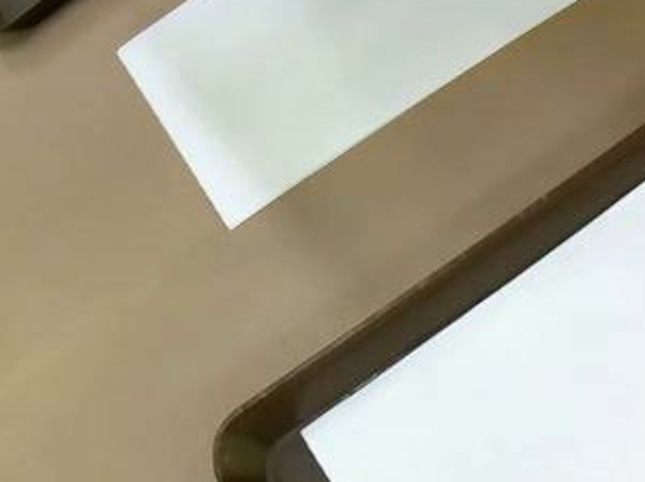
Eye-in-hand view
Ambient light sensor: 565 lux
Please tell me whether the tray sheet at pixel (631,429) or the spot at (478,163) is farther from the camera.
The spot at (478,163)
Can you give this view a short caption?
Blank white sheets on a brown surface, one of them lying in a dark brown tray.
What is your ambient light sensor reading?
My ambient light sensor reads 565 lux.
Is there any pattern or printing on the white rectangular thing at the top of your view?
No, the part I can see looks plain, with only soft shading on it.
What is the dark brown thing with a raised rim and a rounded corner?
A tray
